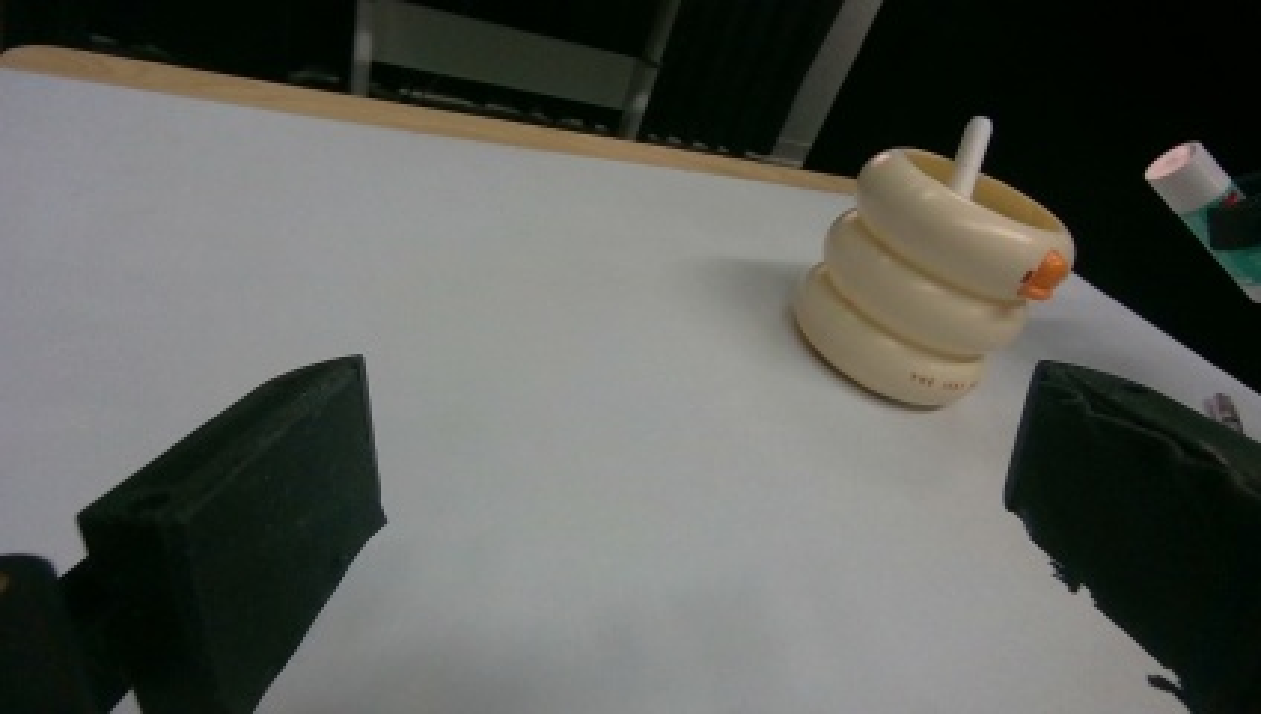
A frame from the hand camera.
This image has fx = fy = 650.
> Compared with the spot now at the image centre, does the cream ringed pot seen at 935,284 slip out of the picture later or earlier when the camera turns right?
Later
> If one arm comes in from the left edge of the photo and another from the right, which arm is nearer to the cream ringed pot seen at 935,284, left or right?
Right
